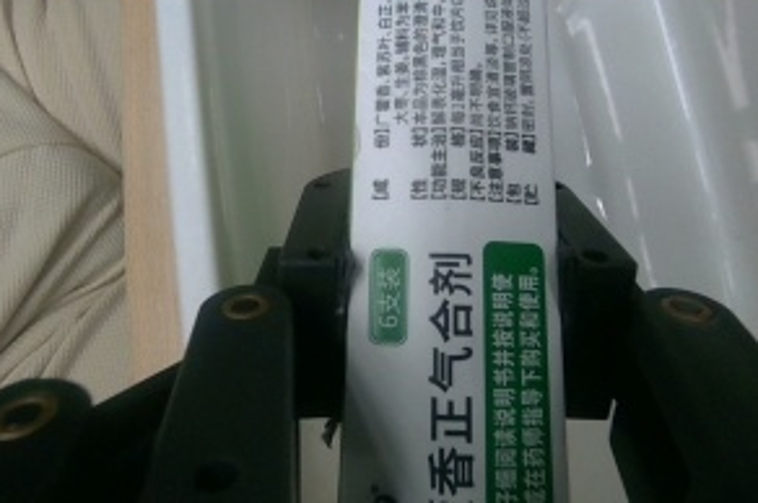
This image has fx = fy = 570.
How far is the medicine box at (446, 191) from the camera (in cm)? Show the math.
True size ≈ 2.9 cm
Edge pixels: (351, 191), (554, 191)
Size in the image = 554 - 351 = 203 px
Depth = focal length × true size / size in the image = 570 × 2.9 / 203 = 8.1 cm
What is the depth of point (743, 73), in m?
0.233
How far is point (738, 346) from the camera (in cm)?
6.6
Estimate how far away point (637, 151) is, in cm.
23.1
